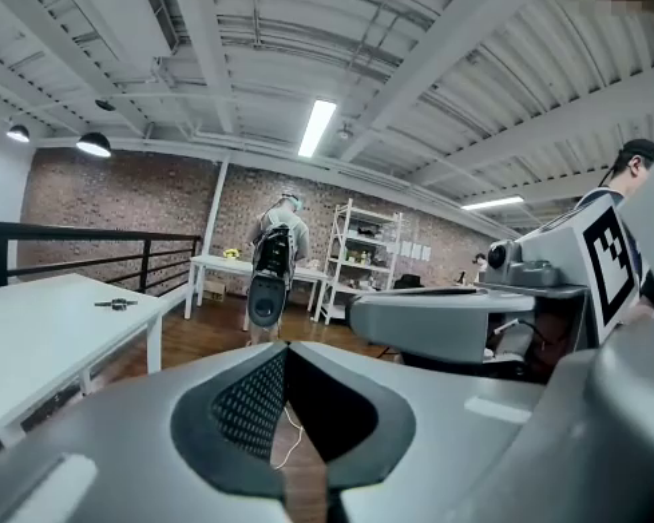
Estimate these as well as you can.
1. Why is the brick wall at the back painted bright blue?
The back wall isn't bright blue; its bricks are brownish.
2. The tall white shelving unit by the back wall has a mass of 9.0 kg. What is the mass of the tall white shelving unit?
9.0 kg
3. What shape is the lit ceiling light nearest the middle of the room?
A long rectangle
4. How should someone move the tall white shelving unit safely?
Take the items off its shelves first, then have two people lift it upright by its frame.
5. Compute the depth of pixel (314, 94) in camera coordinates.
Depth: 1.97 m.
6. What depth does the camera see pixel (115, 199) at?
About 2.39 m.
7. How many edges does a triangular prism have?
Nine
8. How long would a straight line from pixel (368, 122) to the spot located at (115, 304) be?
roughly 2.70 m
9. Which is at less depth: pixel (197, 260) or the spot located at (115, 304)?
The spot located at (115, 304) is the nearer one.
